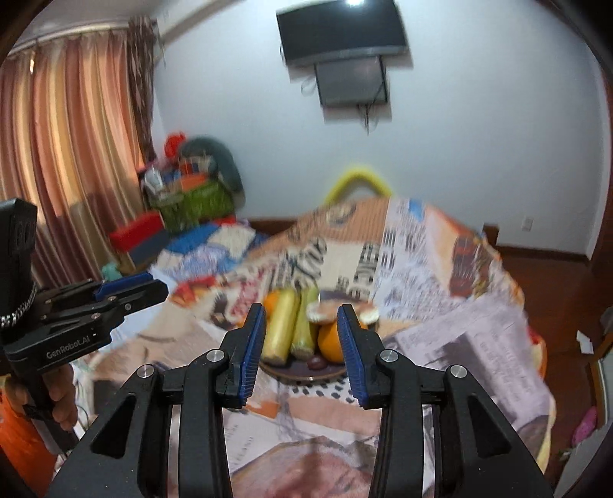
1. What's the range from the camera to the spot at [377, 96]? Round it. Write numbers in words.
One hundred four centimetres
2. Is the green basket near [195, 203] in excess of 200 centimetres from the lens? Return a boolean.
False
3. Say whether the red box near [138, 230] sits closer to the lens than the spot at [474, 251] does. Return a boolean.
False
